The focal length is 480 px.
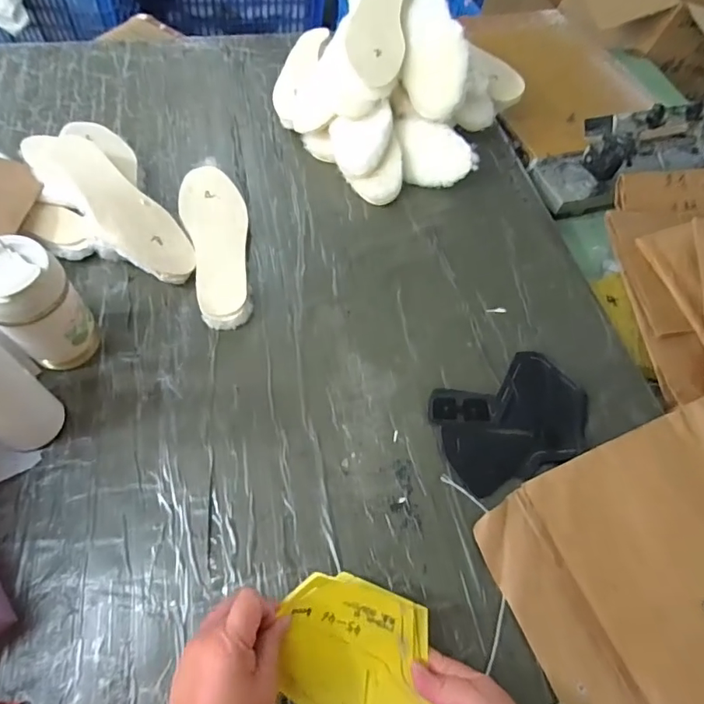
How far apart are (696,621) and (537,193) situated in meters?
0.578

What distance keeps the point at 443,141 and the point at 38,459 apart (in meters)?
0.667

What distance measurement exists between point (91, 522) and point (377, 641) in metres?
0.304

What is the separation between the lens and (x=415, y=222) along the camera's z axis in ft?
2.306

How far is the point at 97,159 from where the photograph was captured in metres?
0.600

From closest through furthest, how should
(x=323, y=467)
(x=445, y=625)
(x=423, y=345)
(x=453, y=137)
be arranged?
(x=445, y=625) < (x=323, y=467) < (x=423, y=345) < (x=453, y=137)

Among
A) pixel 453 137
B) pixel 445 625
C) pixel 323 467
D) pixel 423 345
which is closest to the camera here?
pixel 445 625

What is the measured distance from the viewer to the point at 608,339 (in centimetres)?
63.7

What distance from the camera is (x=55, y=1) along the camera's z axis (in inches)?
49.22

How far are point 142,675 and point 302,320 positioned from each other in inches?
15.65

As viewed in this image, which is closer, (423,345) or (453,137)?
(423,345)

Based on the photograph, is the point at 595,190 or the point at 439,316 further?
the point at 595,190

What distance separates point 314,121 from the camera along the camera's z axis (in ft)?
2.335

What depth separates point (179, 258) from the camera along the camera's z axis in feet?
2.006

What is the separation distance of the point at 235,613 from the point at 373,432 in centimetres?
24.8

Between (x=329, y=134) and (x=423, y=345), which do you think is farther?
(x=329, y=134)

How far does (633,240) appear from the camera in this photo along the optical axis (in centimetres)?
67.5

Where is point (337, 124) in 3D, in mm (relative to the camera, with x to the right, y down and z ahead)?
(-21, -340, 697)

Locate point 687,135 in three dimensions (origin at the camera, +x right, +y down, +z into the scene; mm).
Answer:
(551, -358, 791)

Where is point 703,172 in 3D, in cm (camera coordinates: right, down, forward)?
(54.1, -27.9, 74.3)

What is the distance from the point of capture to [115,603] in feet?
1.498

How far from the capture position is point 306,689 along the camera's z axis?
0.402 metres

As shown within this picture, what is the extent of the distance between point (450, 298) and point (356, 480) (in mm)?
275
